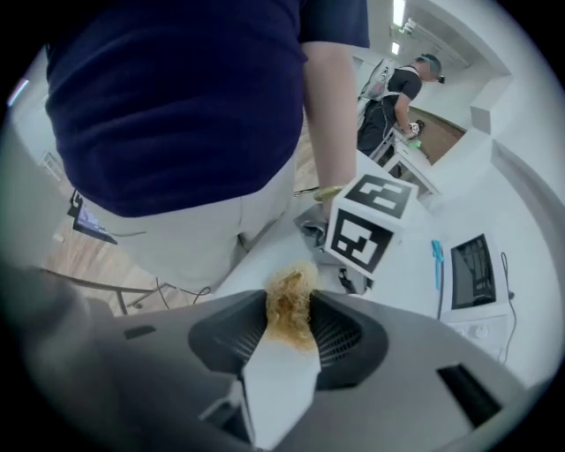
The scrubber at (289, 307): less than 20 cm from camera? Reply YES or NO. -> YES
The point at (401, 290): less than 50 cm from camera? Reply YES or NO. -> YES
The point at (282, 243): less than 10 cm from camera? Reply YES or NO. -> NO
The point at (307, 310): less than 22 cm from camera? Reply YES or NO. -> YES
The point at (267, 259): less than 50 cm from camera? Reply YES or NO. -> YES
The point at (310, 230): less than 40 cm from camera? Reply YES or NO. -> YES
